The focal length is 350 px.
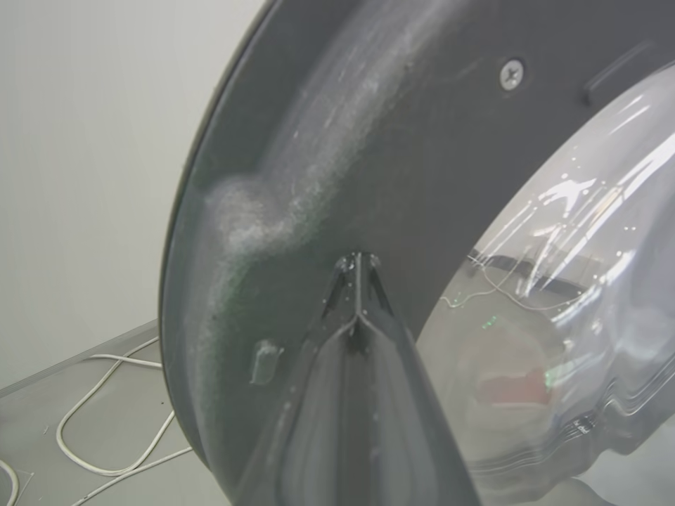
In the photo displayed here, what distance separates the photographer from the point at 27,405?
760 mm

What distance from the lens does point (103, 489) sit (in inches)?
23.91

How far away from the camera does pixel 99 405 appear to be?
2.494 ft

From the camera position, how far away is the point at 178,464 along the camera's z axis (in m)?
0.64

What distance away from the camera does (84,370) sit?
842 mm

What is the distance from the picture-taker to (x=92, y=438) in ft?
2.28

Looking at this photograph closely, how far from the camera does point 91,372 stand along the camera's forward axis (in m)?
0.84

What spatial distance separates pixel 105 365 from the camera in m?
0.85

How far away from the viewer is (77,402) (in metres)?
0.77
